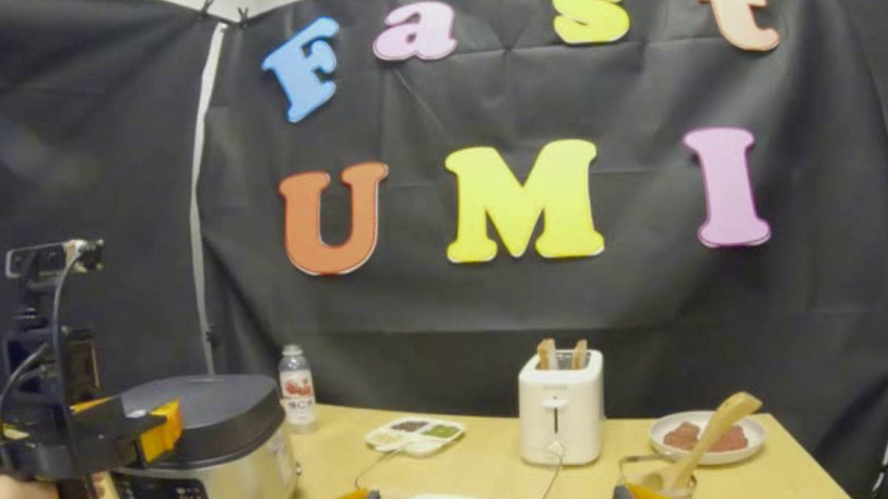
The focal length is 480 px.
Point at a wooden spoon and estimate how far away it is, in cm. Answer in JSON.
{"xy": [715, 427], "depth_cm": 45.2}
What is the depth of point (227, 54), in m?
1.124
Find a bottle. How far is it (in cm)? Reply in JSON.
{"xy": [296, 387], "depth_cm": 88.7}
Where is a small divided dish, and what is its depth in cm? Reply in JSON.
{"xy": [415, 436], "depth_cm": 86.5}
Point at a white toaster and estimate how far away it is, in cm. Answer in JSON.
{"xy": [560, 404], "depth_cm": 71.4}
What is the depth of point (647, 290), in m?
1.010
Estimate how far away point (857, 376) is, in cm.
88.3
